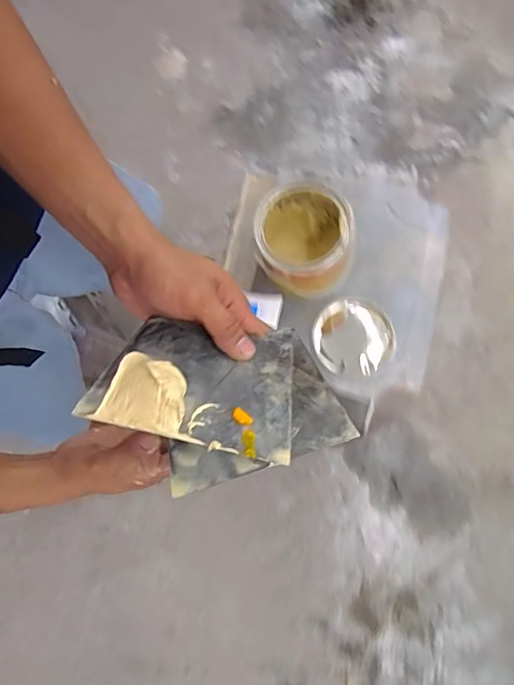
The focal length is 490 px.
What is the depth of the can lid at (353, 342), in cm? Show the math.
Edges: (311, 337), (395, 337)
Actual size ~ 15.5 cm
Apparent size = 395 - 311 = 84 px
Depth = focal length * actual size / apparent size = 490 * 15.5 / 84 = 90.4 cm
